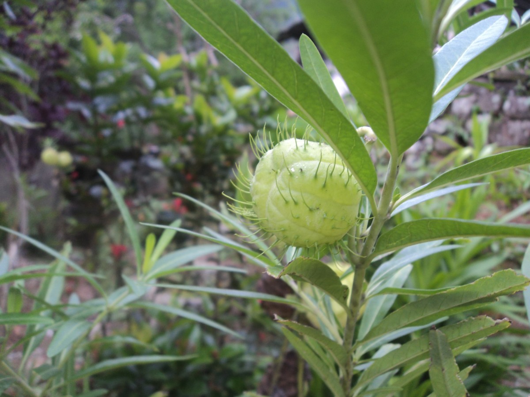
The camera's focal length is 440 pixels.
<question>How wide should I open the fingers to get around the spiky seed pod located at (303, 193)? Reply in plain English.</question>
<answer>Probably around 2.3 inches.</answer>
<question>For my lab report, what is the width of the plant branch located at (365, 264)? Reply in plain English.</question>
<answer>About 0.3 inches.</answer>
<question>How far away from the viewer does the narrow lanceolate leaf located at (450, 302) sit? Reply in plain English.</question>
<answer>8.9 inches.</answer>
